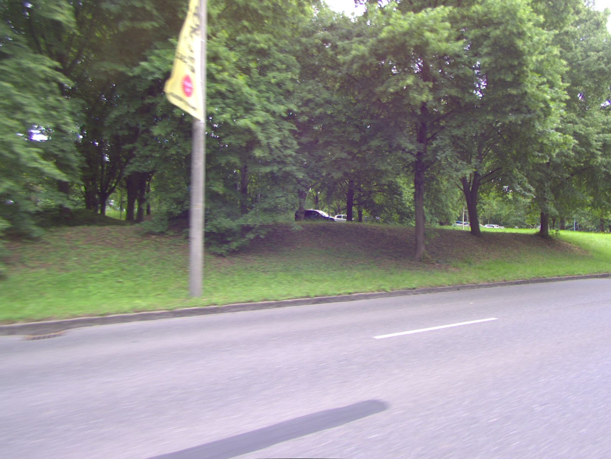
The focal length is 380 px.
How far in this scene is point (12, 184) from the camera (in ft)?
28.6

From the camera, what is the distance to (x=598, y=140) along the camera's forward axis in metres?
19.6

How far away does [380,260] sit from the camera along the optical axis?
1477cm

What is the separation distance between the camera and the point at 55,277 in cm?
900

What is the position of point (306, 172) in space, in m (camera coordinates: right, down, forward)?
(0.05, -2.05, 14.08)

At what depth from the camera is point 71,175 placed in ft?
37.7

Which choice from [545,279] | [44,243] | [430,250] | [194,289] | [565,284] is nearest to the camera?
[194,289]

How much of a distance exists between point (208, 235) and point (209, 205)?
0.99 meters

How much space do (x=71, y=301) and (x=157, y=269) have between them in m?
3.36

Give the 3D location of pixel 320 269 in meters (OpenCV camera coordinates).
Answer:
(0.48, 1.26, 12.35)

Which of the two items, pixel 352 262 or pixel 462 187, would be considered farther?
pixel 462 187

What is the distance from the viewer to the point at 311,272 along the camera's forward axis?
37.9ft

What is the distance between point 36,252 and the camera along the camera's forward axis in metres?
9.98

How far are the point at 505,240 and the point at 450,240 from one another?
16.9ft

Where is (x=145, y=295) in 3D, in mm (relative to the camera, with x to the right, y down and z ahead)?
(-3512, 1396, 8229)

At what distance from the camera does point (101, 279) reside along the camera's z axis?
944cm

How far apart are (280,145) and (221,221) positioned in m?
3.08

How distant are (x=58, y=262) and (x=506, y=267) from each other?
14578mm

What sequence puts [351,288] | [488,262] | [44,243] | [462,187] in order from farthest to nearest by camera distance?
[462,187] > [488,262] > [44,243] > [351,288]

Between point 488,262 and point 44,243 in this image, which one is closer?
point 44,243

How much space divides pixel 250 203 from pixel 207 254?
2.50 meters

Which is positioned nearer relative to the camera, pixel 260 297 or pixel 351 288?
pixel 260 297

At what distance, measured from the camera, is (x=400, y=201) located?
110ft
